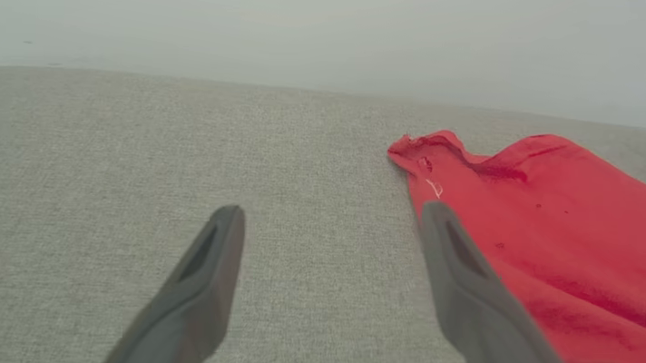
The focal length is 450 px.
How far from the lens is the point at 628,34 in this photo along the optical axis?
58.9 centimetres

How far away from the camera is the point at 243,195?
0.996ft

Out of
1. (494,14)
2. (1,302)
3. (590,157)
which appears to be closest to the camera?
(1,302)

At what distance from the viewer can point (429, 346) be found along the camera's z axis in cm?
23.0

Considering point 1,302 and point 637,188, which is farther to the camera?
point 637,188

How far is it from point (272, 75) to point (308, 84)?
0.171 ft

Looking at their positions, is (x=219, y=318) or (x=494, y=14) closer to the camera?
(x=219, y=318)

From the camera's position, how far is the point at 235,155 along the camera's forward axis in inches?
13.37

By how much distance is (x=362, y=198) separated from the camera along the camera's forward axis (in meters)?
0.31

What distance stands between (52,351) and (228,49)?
472 millimetres

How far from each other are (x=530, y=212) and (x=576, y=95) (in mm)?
452

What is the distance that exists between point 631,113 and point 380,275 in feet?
2.07

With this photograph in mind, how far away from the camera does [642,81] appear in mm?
633

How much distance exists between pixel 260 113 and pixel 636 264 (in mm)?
309

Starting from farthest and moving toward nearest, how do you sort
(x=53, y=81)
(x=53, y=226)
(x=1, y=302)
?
1. (x=53, y=81)
2. (x=53, y=226)
3. (x=1, y=302)

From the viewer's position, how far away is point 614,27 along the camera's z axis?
0.58m

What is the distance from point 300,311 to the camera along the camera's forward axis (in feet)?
0.78

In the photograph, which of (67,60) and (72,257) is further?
(67,60)

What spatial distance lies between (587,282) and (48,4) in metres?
0.66

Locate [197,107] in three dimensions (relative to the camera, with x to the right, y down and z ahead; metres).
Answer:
(-0.112, -0.066, 0.402)

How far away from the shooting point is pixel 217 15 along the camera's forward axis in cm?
58.0

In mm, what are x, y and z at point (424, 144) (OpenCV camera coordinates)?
(79, -29, 344)

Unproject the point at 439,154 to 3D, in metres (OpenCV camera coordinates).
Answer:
(0.089, -0.021, 0.336)
